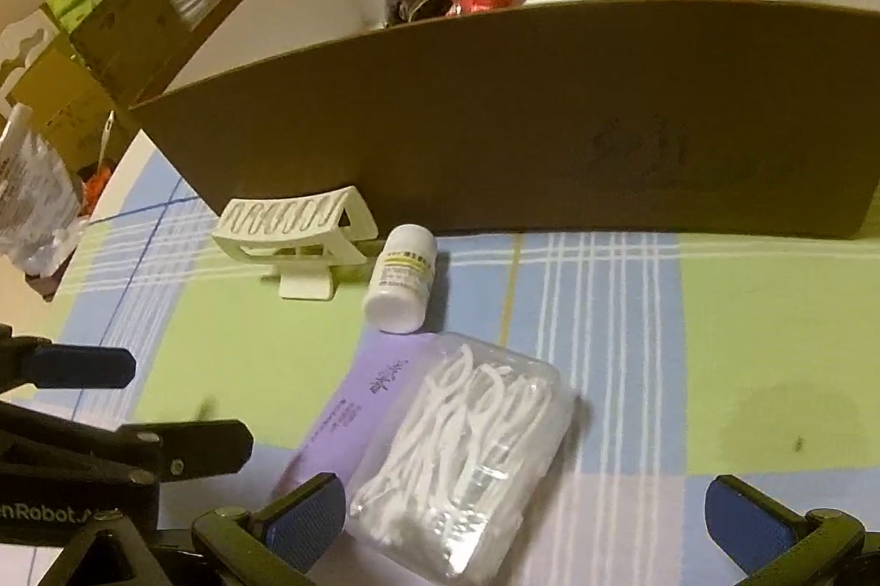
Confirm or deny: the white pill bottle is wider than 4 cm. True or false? false
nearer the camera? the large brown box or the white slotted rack large brown box
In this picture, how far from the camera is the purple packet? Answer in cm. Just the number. 21.3
